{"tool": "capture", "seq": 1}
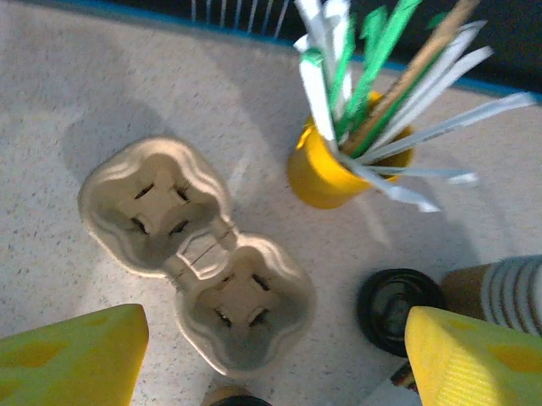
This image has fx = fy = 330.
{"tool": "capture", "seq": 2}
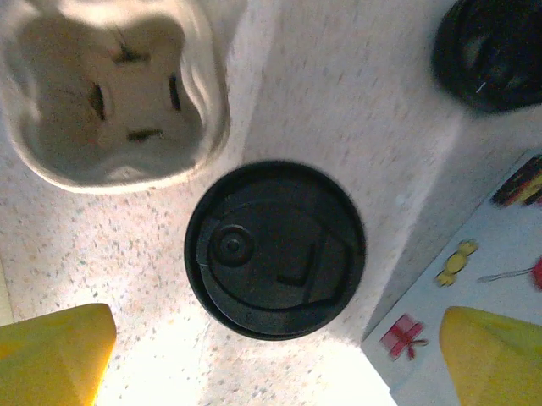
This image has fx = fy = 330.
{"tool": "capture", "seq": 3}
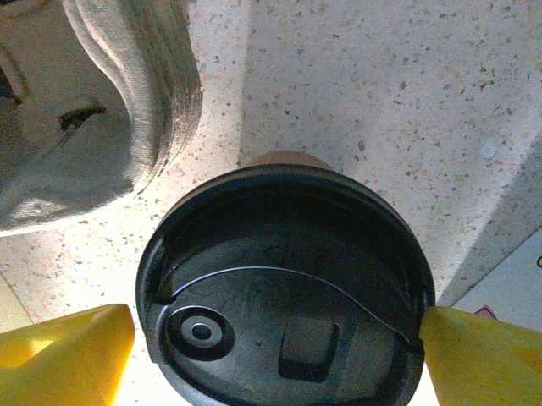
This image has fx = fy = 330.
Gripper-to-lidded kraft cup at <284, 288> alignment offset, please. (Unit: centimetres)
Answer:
right by 0.2cm; up by 1.8cm
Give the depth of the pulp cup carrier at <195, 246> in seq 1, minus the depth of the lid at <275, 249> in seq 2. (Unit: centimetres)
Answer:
11.8cm
